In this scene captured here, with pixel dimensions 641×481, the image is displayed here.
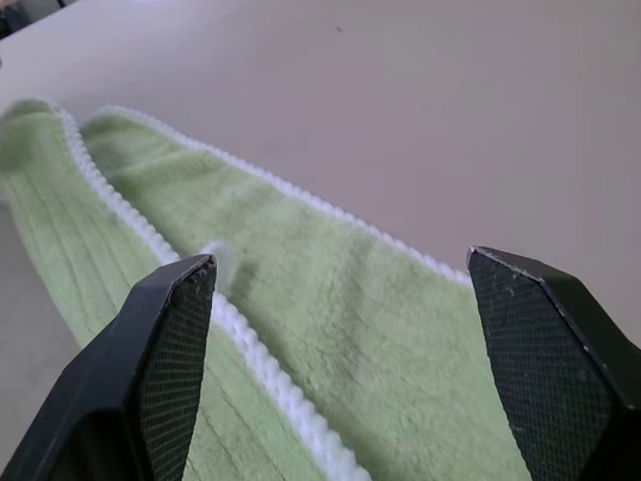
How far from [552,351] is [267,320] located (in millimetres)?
140

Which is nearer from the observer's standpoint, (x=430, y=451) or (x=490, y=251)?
(x=490, y=251)

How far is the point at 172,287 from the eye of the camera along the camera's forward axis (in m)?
0.076

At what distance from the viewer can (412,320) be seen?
0.184 m

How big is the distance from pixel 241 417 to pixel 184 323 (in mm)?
102

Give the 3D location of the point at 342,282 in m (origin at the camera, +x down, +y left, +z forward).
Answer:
(0.018, -0.009, 0.201)

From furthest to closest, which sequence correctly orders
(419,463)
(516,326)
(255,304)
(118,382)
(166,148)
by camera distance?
1. (166,148)
2. (255,304)
3. (419,463)
4. (516,326)
5. (118,382)

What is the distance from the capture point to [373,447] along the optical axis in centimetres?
15.2

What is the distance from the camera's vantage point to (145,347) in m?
0.063

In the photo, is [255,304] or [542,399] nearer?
[542,399]

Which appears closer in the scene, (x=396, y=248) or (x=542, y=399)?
(x=542, y=399)

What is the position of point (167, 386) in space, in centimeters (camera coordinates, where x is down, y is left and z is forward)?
(2.2, 2.3, 6.9)

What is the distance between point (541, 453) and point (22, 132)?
0.394 metres

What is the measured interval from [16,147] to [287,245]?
258 millimetres

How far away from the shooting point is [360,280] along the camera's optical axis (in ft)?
0.663

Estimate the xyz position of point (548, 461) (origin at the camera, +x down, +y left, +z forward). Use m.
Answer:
(0.033, -0.034, 0.072)

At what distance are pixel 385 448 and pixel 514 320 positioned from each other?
0.086m

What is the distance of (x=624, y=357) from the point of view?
63 mm

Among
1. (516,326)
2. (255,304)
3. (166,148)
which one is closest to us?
(516,326)

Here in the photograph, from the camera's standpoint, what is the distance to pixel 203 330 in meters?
0.092

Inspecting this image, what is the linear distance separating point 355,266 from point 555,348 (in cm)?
14.0

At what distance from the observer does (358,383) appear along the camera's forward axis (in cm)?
16.9

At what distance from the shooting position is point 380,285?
0.199m
